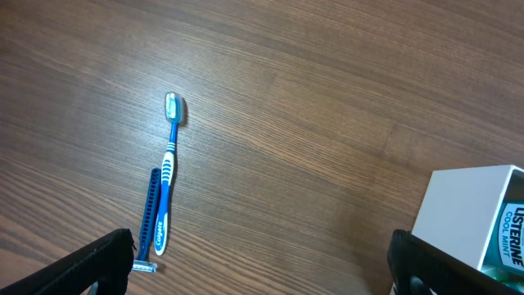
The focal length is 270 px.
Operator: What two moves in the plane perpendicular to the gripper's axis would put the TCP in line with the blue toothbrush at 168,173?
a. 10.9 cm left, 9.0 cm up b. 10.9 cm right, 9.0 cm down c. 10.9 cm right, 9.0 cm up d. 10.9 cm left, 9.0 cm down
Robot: d
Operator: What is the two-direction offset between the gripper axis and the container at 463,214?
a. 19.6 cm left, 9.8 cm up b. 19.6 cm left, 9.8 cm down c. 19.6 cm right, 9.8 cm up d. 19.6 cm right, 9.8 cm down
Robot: d
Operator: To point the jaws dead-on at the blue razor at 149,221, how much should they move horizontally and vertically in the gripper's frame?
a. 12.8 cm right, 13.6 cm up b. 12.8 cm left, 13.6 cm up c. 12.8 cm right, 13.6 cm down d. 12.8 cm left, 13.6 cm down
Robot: d
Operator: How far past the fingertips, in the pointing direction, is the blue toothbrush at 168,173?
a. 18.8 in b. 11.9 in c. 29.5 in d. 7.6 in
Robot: d
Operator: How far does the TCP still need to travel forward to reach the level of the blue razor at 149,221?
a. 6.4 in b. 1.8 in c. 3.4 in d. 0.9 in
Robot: a
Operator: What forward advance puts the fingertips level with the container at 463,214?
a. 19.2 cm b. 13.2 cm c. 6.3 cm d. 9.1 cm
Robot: b
